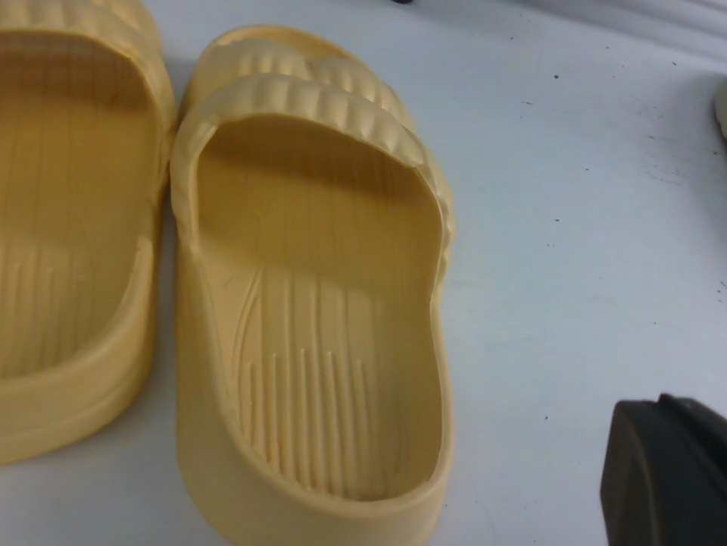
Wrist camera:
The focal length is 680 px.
Query: Tell me the distance from the viewpoint to the yellow slippers at pixel x=311, y=303. A rough figure will do. Don't use digits.
Result: twenty-four centimetres
Query: Of the point at x=585, y=32 and the point at x=474, y=253, which sits deeper in the scene?
Result: the point at x=585, y=32
